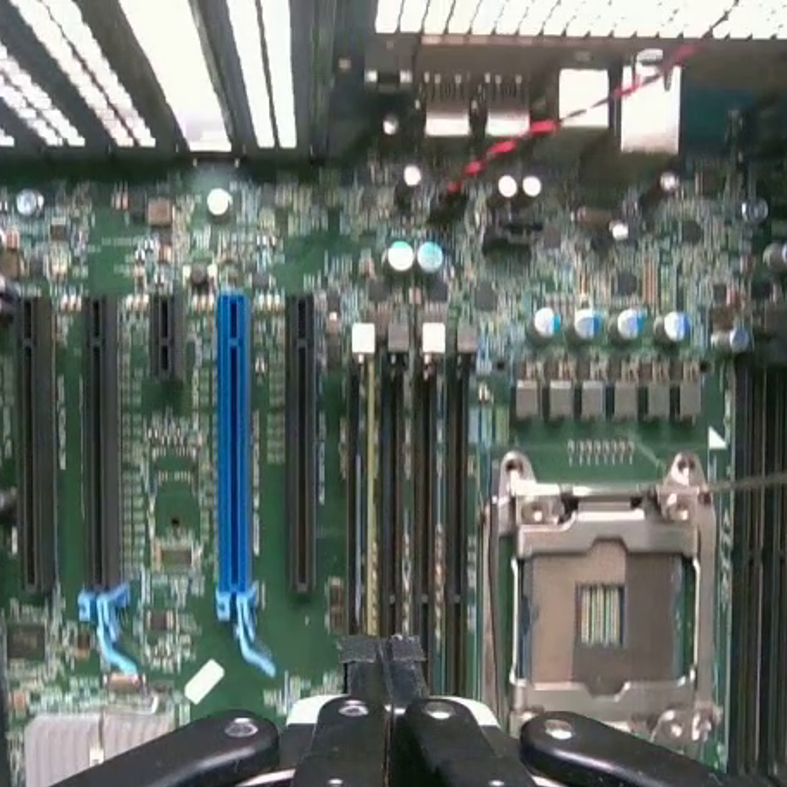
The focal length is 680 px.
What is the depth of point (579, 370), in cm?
21.7
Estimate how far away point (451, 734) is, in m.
0.10
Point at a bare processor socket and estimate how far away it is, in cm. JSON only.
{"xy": [604, 598], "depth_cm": 21.7}
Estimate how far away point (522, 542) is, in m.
0.21
